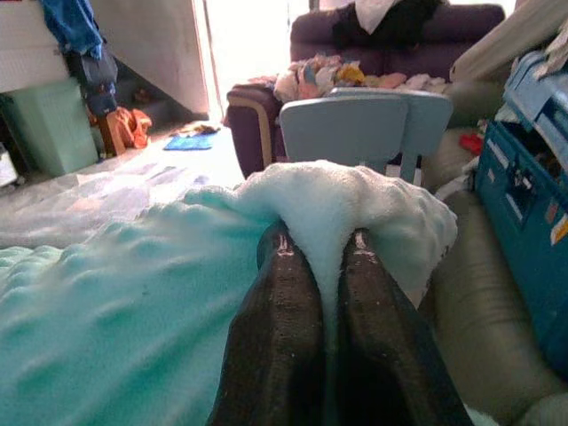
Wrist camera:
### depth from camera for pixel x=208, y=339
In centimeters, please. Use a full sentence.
Pixel x=208, y=339 is at a depth of 9.0 cm.

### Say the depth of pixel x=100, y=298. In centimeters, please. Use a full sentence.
The camera sees pixel x=100, y=298 at a depth of 9.9 cm.

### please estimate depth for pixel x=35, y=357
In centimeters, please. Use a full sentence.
In this image, the depth of pixel x=35, y=357 is roughly 8.8 cm.

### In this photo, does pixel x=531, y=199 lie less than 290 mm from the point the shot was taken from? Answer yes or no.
no

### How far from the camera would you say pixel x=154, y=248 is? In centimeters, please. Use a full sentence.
The camera sees pixel x=154, y=248 at a depth of 11.4 cm.

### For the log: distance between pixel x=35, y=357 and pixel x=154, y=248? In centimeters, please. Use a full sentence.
The real-world distance between pixel x=35, y=357 and pixel x=154, y=248 is approximately 4.0 cm.

